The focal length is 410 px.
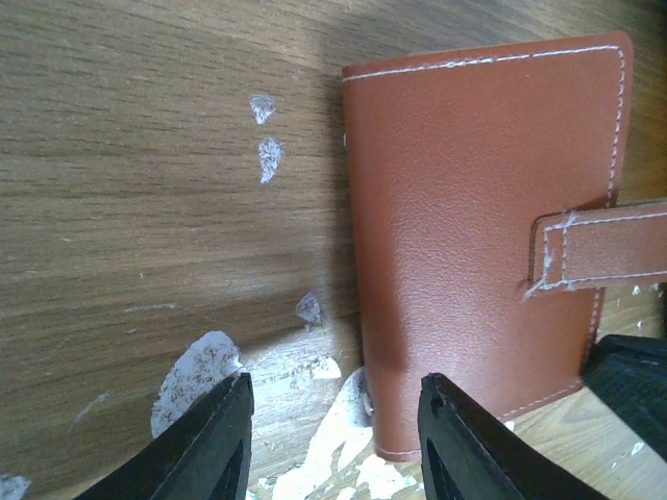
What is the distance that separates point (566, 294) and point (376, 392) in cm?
6.0

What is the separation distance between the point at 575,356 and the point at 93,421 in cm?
13.0

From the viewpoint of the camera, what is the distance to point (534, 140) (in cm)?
9.6

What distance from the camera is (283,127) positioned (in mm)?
92

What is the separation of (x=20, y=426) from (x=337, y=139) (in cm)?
8.8

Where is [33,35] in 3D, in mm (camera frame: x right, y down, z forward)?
(-48, -35, 66)

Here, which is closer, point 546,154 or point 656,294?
point 546,154

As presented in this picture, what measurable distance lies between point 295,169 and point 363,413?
7.6 cm

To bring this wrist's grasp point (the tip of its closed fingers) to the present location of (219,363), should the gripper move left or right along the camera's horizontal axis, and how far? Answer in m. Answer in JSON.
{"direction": "left", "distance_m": 0.027}

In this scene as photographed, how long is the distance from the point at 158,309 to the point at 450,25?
4.11 inches

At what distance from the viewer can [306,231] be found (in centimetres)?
10.1

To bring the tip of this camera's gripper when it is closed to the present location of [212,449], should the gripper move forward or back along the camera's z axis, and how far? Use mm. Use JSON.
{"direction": "back", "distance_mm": 24}

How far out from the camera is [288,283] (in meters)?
0.101

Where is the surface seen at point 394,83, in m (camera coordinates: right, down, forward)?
(0.013, -0.037, 0.087)

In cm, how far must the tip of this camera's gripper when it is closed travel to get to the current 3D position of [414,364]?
2.5

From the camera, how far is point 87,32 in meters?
0.069

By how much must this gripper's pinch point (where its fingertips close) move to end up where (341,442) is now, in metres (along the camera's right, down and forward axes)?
(0.002, 0.022, 0.027)

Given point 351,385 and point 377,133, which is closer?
point 377,133

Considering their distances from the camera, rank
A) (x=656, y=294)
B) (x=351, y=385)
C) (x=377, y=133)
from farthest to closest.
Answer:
1. (x=656, y=294)
2. (x=351, y=385)
3. (x=377, y=133)

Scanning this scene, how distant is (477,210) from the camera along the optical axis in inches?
3.88

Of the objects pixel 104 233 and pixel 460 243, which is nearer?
pixel 104 233

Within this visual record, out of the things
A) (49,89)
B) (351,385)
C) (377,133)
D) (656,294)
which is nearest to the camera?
(49,89)

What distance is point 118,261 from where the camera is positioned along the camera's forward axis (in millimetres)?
79

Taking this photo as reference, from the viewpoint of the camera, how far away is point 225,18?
0.080 meters

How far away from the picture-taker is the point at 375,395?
11.3cm

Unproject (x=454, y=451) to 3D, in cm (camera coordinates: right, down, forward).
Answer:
(2.2, 3.6, 7.3)
